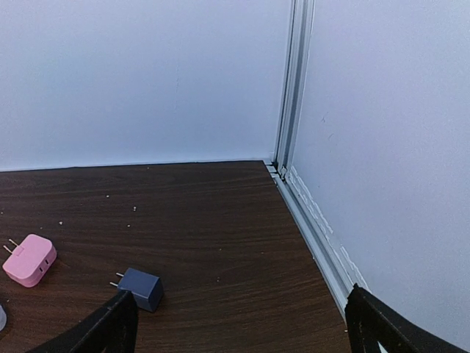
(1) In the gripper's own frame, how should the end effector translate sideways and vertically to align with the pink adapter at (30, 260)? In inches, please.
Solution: Shift 9.4 inches left and 3.3 inches down.
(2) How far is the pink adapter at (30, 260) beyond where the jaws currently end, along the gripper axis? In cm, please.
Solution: 8.3 centimeters forward.
